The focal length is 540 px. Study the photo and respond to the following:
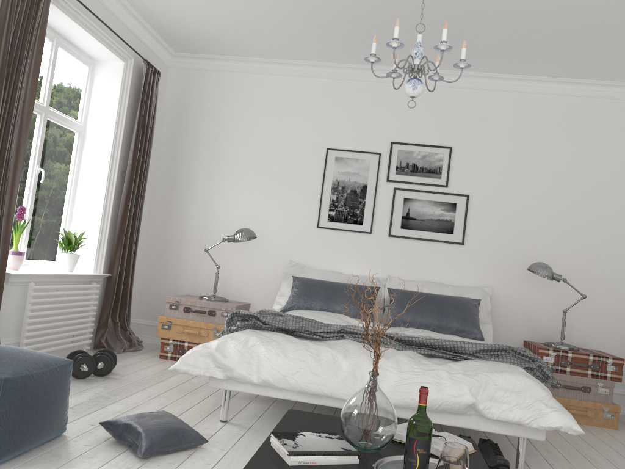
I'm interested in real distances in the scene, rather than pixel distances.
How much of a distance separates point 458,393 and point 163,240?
3.71 meters

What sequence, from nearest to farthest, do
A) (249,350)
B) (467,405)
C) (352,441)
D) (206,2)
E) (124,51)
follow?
(352,441)
(467,405)
(249,350)
(206,2)
(124,51)

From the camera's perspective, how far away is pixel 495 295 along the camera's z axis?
5.12 m

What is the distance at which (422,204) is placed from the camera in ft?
17.3

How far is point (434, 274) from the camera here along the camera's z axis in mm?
5211

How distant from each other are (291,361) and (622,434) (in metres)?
2.82

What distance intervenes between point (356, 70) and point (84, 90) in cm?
259

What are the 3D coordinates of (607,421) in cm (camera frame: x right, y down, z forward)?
(231, 147, 424)

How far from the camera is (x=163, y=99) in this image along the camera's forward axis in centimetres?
573

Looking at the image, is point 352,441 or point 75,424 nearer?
point 352,441

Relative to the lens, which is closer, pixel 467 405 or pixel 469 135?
pixel 467 405

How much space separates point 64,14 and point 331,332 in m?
3.06

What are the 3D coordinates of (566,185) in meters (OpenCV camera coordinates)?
(2.39, -0.46, 5.11)

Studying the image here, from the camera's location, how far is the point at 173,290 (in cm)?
557

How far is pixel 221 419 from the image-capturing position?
10.4 ft

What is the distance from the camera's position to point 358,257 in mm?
5328

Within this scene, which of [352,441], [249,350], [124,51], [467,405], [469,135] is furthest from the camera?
[469,135]

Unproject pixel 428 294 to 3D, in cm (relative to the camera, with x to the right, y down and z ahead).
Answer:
(102, 52, 476)

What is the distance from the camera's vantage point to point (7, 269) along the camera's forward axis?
12.8ft

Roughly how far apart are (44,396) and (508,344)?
159 inches

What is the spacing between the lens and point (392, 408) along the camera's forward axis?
1.98 metres

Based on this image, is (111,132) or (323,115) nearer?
(111,132)

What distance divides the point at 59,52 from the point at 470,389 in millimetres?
4117
